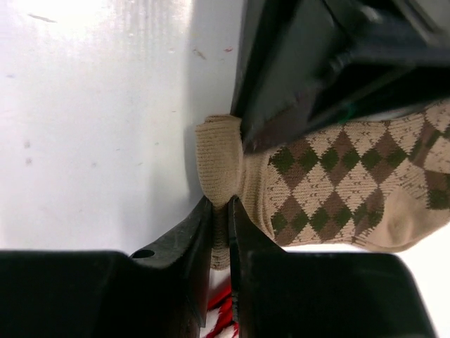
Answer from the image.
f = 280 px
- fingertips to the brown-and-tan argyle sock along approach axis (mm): 22
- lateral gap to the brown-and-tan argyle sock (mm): right: 90
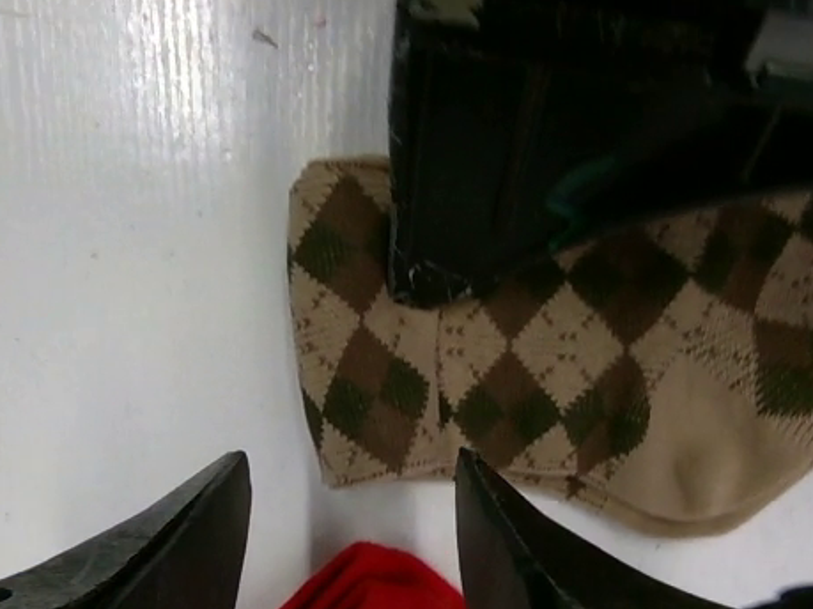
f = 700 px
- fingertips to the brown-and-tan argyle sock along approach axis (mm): 40
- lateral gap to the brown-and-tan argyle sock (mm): right: 83
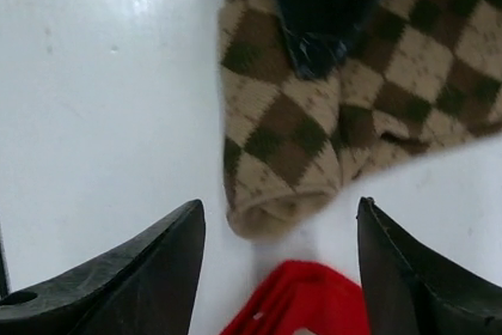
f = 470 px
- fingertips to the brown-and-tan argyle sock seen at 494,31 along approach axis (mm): 89
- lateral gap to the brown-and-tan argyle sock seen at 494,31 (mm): right: 90
